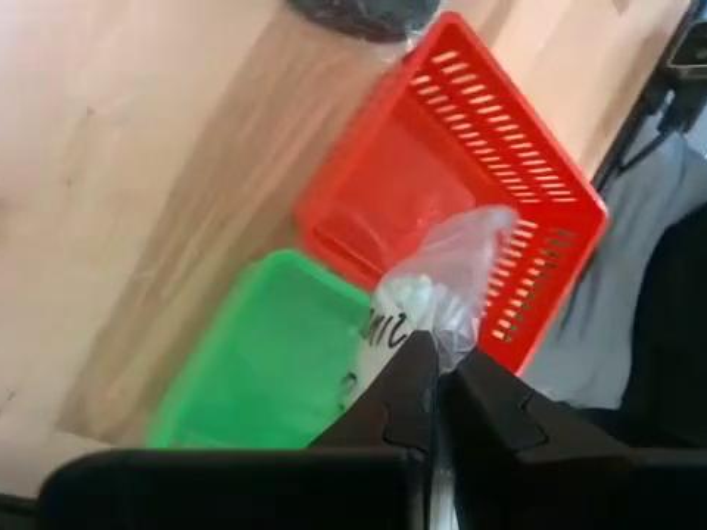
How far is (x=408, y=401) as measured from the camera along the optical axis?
0.230 feet

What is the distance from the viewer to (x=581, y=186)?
0.249 m

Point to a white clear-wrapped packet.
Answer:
[429, 301]

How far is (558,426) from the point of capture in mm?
61

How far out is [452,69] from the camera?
0.217 meters

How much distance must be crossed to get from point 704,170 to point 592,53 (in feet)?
1.923

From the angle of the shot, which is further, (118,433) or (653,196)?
(653,196)

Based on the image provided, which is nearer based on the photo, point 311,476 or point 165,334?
point 311,476

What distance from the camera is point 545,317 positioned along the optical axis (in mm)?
254

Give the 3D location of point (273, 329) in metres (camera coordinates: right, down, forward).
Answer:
(-0.040, 0.032, 0.244)

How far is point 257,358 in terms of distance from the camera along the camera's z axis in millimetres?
243

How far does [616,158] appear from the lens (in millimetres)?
341

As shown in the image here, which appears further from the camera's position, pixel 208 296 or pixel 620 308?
pixel 620 308

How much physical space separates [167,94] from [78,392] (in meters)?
0.132

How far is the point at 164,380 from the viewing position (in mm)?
230

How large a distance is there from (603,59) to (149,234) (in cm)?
30.5

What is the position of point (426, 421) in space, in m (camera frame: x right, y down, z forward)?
(0.010, 0.022, 0.065)

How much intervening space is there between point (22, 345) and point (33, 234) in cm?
4.5
